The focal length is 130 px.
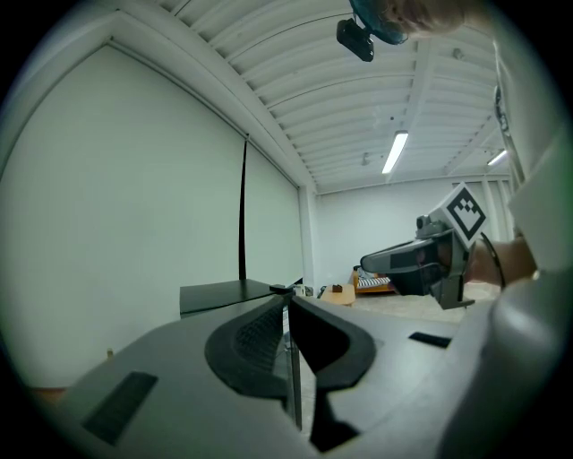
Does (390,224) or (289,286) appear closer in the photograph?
(289,286)

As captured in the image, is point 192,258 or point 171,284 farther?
point 192,258

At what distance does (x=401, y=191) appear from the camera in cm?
303.5

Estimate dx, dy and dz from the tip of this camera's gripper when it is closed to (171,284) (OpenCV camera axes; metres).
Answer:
(-0.714, 0.285, 0.546)

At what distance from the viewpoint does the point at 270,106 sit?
1.357 metres

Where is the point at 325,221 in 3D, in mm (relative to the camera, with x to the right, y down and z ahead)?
(1142, -232, 3805)

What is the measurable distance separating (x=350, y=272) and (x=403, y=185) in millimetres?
2908

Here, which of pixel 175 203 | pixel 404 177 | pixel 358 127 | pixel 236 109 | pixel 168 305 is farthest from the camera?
pixel 404 177

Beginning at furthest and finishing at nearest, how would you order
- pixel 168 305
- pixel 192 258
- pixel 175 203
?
pixel 192 258 > pixel 175 203 > pixel 168 305

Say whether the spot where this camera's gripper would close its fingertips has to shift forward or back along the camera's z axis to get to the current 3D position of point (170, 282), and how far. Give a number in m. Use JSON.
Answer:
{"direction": "forward", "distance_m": 0.543}

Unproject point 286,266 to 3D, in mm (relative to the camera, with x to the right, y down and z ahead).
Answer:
(18, 595, 2136)

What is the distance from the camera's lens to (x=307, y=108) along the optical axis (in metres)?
1.418

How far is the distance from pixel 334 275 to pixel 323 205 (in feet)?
6.662

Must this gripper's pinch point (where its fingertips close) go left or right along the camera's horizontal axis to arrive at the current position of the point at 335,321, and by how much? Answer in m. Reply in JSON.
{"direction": "right", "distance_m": 0.019}

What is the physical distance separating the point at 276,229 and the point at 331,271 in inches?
95.89

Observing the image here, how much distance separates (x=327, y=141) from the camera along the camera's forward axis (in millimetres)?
2044

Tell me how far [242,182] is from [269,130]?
34.37 inches

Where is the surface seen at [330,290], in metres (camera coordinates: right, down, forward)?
(0.787, 1.069, 2.187)

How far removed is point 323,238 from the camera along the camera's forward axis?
148.17 inches

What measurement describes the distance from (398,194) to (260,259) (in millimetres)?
3992

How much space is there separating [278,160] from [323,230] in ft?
7.820

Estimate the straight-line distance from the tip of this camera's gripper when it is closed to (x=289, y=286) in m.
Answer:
2.168

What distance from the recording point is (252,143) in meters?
1.580

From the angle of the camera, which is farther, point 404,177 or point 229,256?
point 404,177

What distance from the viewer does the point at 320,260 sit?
11.231 ft

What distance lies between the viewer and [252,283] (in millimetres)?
665

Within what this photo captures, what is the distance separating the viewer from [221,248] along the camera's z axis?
107.8cm
